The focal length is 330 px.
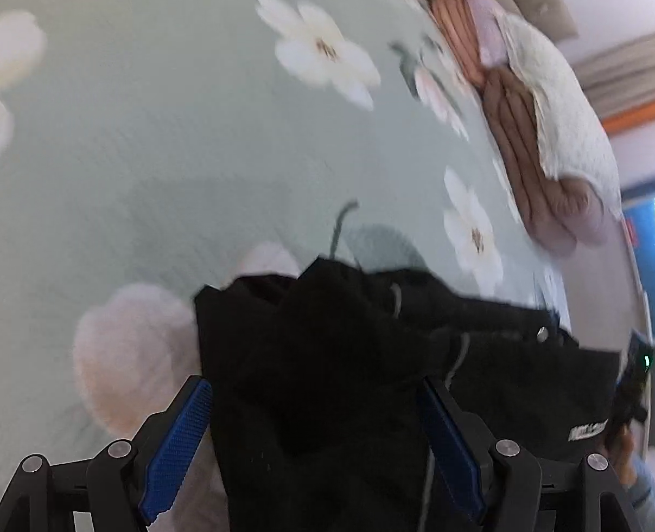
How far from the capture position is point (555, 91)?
724 millimetres

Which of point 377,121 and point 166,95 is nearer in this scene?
point 166,95

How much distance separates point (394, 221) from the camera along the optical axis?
1.066 feet

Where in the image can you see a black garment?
(351,408)

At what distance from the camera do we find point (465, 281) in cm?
40.7

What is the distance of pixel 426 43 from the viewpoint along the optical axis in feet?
2.332

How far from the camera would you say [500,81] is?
847 mm

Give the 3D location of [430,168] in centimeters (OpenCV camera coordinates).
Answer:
(14.0, -13.4, 42.8)

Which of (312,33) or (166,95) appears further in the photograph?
(312,33)

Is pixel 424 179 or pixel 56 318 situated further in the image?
pixel 424 179

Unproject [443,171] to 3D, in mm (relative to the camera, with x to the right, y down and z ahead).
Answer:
(170, -140, 459)

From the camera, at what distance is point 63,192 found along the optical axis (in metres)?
0.133

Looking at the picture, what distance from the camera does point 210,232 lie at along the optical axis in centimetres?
19.0

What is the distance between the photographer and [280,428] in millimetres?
149

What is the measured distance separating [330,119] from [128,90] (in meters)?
0.190

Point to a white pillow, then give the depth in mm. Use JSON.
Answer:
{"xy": [563, 120], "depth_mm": 696}

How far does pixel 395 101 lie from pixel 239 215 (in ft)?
1.082

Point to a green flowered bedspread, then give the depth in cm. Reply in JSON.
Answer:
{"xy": [134, 164], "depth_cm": 16.5}

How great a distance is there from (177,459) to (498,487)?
0.265ft

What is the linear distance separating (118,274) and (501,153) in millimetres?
984
